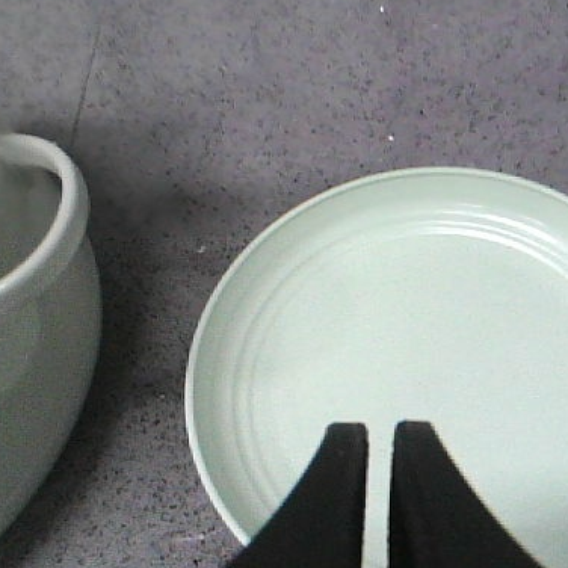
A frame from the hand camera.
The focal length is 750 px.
**Question:** Fingertips to the white plate at <470, 302>, what's the distance in centimetres? A rough figure will do.
**Answer:** 22 cm

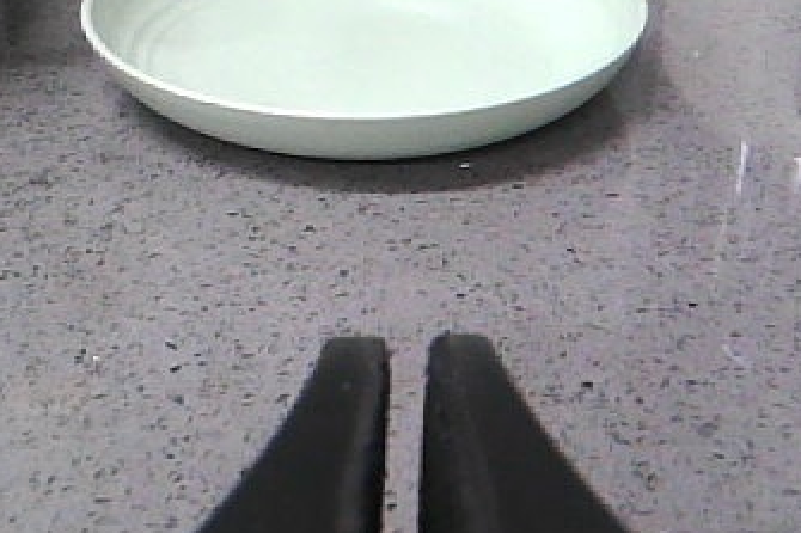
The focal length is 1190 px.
**Question:** Fingertips to the white plate, what's the distance in centimetres? A rough figure will do.
**Answer:** 34 cm

